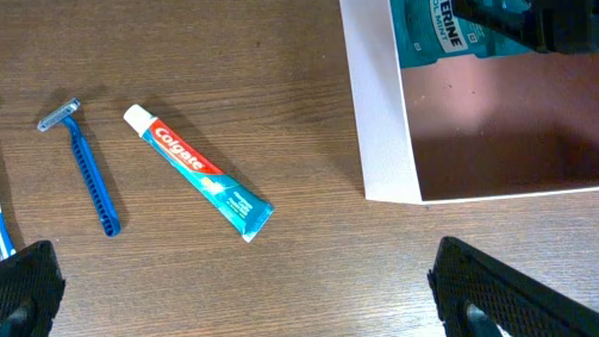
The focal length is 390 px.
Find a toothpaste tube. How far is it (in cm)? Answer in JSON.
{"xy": [239, 205], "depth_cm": 31.5}
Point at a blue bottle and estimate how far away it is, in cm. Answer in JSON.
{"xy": [437, 35], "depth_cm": 26.1}
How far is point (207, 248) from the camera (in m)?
0.319
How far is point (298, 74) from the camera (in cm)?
34.9
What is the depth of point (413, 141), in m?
0.345
